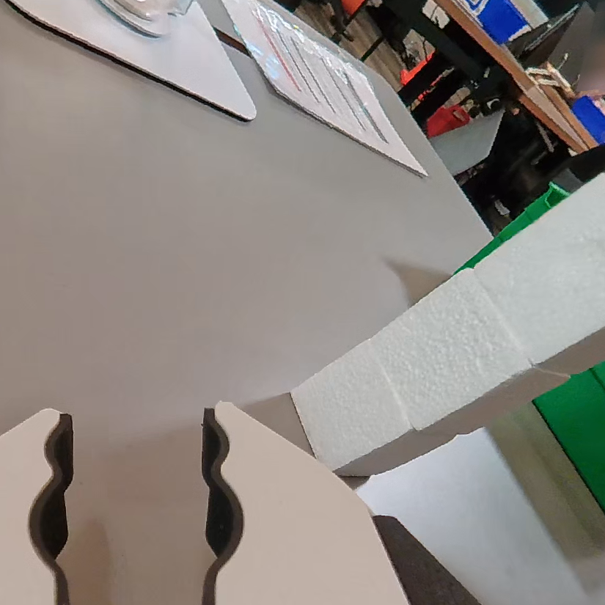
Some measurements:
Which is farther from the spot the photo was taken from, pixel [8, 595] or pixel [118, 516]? pixel [118, 516]
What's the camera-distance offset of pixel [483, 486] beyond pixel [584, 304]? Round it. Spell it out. seventeen centimetres
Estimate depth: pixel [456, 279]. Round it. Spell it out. twenty-seven centimetres
